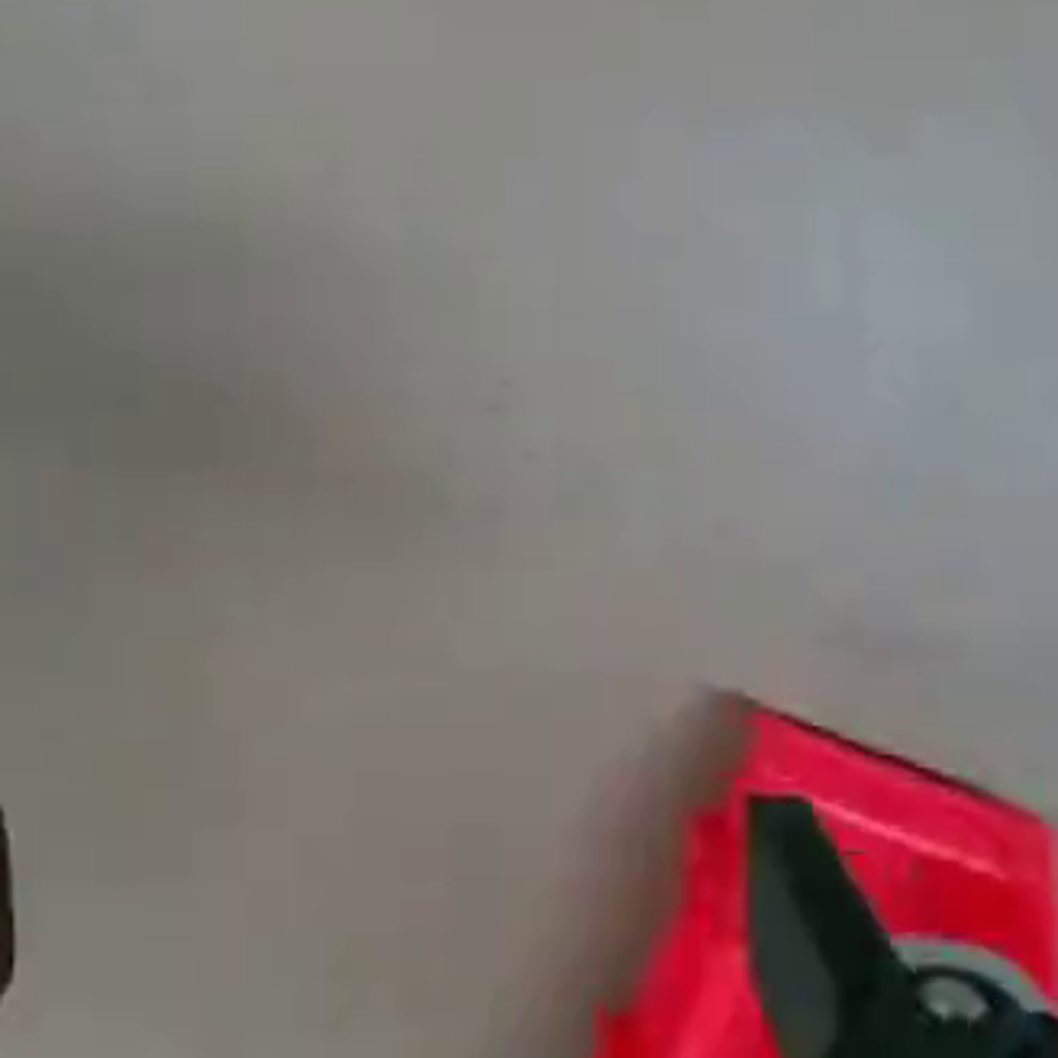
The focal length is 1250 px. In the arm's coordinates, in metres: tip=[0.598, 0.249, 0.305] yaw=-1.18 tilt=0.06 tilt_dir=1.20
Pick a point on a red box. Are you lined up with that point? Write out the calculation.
Red box: pixel (953, 869)
Where the gripper would land: (469, 460)
Offset right in the image ≈ 0.170 m
Offset up in the image ≈ -0.141 m
Image right, in the arm's axes = (cos(yaw), sin(yaw)) = (cos(-1.18), sin(-1.18)) = (0.381, -0.925)
Image up, in the arm's axes = (-sin(yaw), cos(yaw)) = (0.925, 0.381)
Move = offset right × image right + offset up × image up = 0.170 × (0.381, -0.925) + (-0.141) × (0.925, 0.381) = (-0.066, -0.211) m
Target = tip + move = (0.598, 0.249) + (-0.066, -0.211) = (0.532, 0.038) m
Length of the move = √((-0.066)² + (-0.211)²) = 0.221 m
Lined up (within 0.02 m)? 0.221 ≥ 0.02, so no
